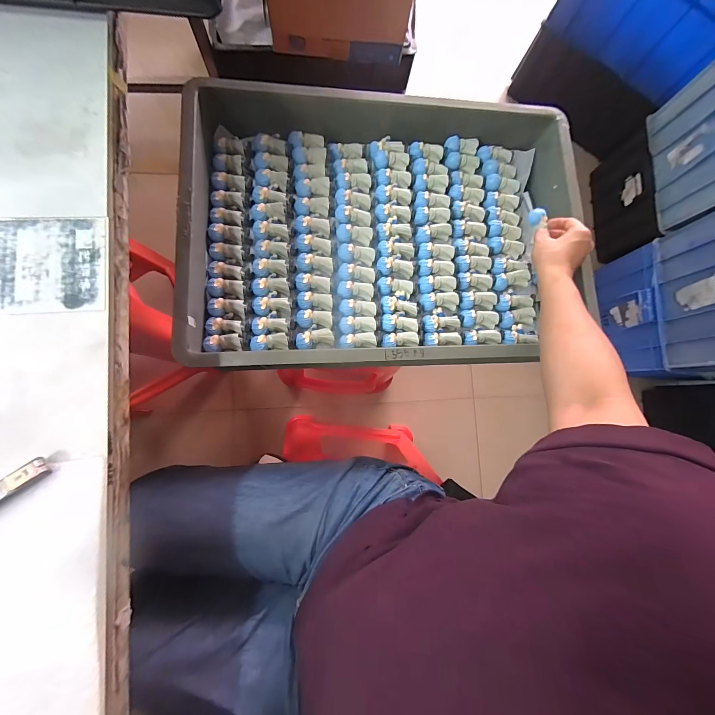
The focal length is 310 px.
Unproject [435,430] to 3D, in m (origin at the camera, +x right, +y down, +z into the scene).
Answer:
(0.270, 0.254, 1.065)

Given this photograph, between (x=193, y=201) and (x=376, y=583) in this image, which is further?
(x=193, y=201)

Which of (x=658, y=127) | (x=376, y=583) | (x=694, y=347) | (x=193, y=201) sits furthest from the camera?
(x=658, y=127)

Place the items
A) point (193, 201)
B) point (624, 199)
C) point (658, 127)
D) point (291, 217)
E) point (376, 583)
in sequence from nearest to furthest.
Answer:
point (376, 583), point (193, 201), point (291, 217), point (658, 127), point (624, 199)

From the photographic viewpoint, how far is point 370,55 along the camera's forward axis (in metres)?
0.883

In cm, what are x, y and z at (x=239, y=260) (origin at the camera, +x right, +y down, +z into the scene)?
(-17.7, -14.6, 46.1)

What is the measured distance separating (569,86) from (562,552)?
151.4 cm

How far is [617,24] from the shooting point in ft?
2.998

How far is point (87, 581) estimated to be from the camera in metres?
0.218

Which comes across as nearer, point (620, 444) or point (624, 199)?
point (620, 444)

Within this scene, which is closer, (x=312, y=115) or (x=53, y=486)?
(x=53, y=486)

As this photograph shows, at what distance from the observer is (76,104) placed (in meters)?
0.271

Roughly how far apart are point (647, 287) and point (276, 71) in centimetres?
130.7

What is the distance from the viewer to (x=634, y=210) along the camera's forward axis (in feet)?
3.428

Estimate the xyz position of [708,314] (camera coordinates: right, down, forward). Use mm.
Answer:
(911, -113, 798)

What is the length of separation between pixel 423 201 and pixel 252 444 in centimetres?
82.6

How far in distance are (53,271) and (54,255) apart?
0.044 feet

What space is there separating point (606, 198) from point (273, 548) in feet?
5.022

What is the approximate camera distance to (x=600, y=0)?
2.942ft

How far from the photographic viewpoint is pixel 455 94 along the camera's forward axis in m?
1.376

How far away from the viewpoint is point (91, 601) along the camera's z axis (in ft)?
0.714

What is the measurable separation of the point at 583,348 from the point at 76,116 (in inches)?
21.09

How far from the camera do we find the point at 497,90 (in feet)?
4.254
